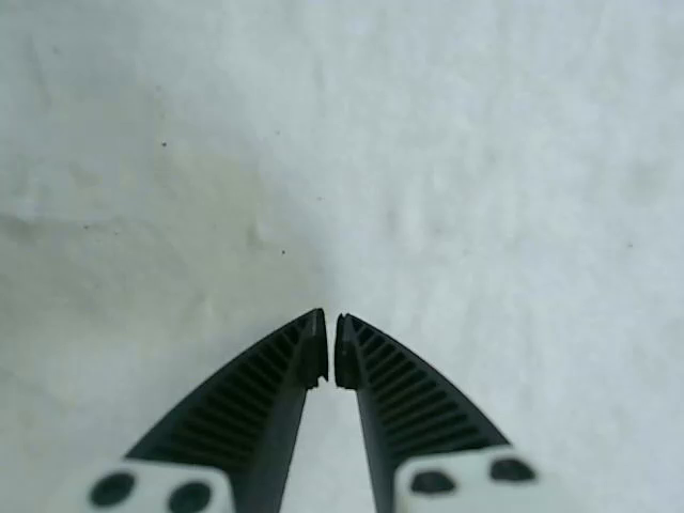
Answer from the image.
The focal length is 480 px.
estimated depth of pixel column 636, row 345 - 14.0 centimeters
proximity winner pixel column 429, row 200 vs pixel column 259, row 471 - pixel column 259, row 471
deeper of pixel column 578, row 41 and pixel column 510, row 471 - pixel column 578, row 41
pixel column 530, row 102 camera range - 12.4 centimeters
range pixel column 429, row 200 to pixel column 530, row 102 - 3.5 centimeters
depth of pixel column 529, row 241 - 13.2 centimeters
true distance pixel column 259, row 471 to pixel column 510, row 471 - 4.1 centimeters
